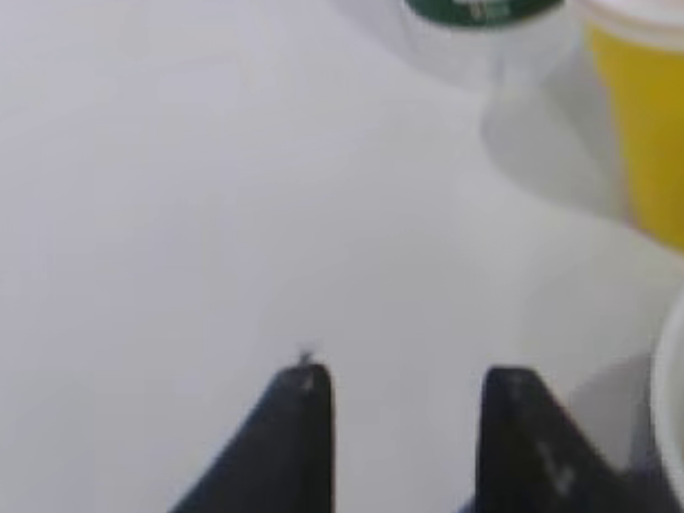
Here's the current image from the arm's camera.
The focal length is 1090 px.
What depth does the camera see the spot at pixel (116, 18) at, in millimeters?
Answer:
around 404 mm
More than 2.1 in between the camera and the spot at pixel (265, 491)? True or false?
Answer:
true
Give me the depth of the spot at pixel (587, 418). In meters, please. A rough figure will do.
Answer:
around 0.25 m
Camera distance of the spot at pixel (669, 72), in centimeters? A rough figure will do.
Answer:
around 22 cm
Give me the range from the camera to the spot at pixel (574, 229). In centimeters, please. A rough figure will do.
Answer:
around 29 cm
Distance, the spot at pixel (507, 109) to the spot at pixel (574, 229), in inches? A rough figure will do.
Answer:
around 2 in
